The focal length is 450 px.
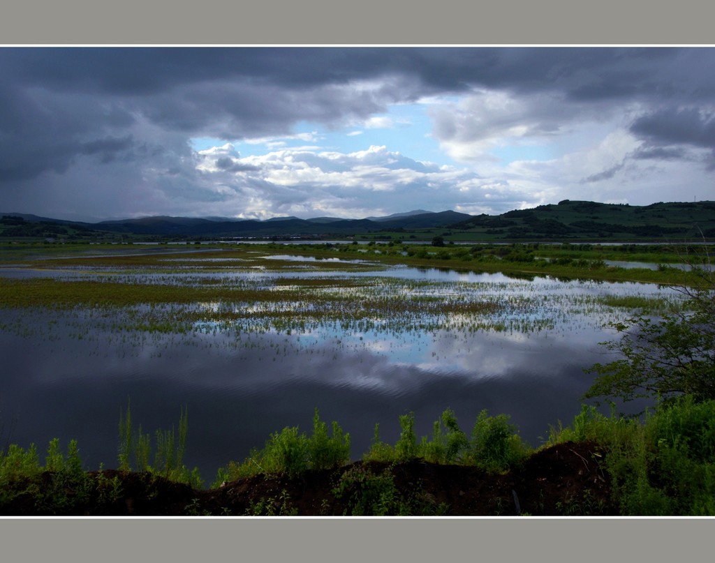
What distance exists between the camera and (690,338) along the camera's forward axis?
921 centimetres

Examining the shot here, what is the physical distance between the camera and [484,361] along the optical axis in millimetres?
15742

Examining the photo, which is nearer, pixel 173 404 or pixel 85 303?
pixel 173 404

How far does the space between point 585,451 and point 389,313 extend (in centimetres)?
1738

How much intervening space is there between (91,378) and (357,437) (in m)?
8.59

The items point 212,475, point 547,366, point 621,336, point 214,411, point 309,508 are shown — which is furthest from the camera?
point 621,336

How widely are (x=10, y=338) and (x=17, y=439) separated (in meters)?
10.6

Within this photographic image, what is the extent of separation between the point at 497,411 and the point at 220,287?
26938 mm

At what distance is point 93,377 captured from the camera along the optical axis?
44.1ft

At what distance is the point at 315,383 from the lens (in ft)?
43.6

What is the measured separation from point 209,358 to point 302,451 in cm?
994

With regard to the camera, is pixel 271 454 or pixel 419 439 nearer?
pixel 271 454

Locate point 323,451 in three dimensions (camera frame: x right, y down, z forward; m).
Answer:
(-0.51, 2.57, 6.82)

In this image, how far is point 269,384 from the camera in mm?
13156

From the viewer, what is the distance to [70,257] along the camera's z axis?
68938 mm

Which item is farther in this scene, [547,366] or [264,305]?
[264,305]

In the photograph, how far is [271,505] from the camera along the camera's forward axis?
5.95 m

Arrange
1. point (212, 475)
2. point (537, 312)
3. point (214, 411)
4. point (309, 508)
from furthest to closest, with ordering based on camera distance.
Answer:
1. point (537, 312)
2. point (214, 411)
3. point (212, 475)
4. point (309, 508)

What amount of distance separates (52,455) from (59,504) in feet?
2.80

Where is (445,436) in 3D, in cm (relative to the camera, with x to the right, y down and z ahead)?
(159, 280, 816)

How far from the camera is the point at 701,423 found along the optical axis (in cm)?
655

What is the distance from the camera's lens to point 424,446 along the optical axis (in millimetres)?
7133

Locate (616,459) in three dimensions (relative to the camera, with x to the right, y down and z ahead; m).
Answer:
(3.53, 2.43, 6.14)
